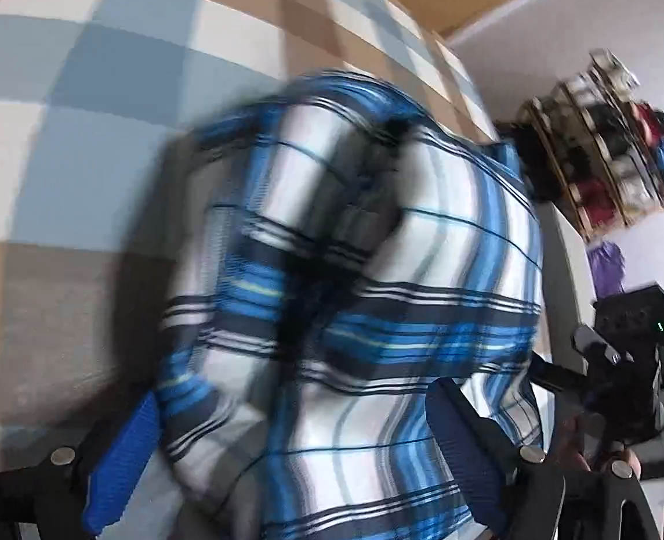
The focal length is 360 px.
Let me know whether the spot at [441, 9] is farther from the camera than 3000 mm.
No.

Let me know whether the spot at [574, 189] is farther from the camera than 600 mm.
Yes.

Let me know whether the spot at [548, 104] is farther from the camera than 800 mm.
Yes.

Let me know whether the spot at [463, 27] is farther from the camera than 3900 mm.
No.

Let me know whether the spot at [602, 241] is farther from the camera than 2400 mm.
No.

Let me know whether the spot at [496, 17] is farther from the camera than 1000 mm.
Yes.

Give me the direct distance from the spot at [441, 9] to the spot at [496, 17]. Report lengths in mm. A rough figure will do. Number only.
340

